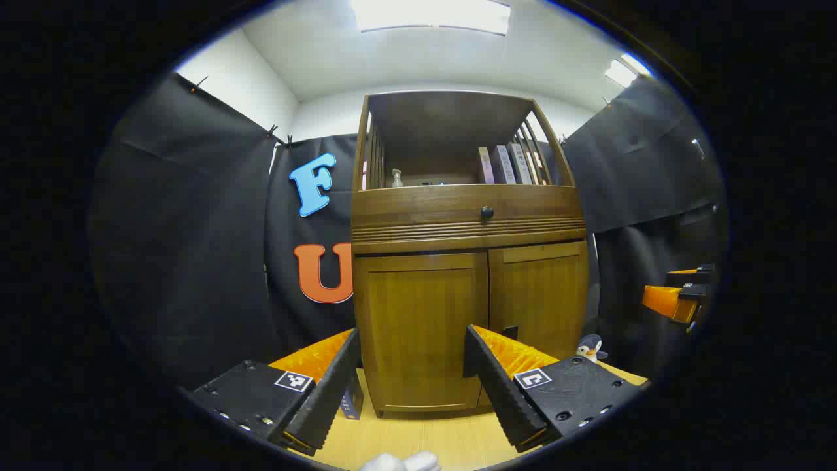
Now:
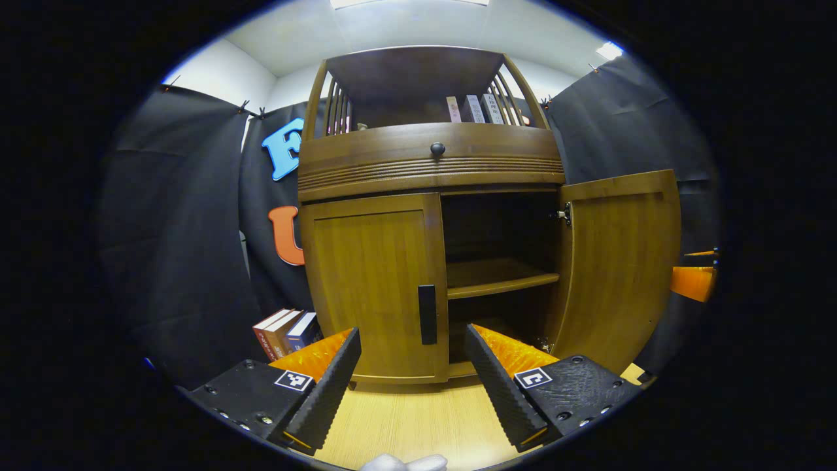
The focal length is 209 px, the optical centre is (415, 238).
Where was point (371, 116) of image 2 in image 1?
[403, 161]
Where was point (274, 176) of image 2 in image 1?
[302, 212]
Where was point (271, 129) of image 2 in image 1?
[299, 161]
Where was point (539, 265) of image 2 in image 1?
hidden
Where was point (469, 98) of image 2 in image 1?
[499, 149]
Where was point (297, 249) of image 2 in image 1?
[322, 287]
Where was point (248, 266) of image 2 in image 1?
[269, 297]
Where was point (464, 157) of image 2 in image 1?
[508, 220]
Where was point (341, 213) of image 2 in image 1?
[396, 268]
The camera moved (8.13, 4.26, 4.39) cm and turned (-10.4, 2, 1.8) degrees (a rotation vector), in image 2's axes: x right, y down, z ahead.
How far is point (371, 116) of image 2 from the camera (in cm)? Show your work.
Same point in image 1: (403, 161)
Lens distortion: too large to triangulate
Estimated depth ≈ 63.9 cm
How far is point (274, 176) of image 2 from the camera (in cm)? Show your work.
Same point in image 1: (302, 212)
Lens distortion: too large to triangulate
Estimated depth ≈ 74.1 cm
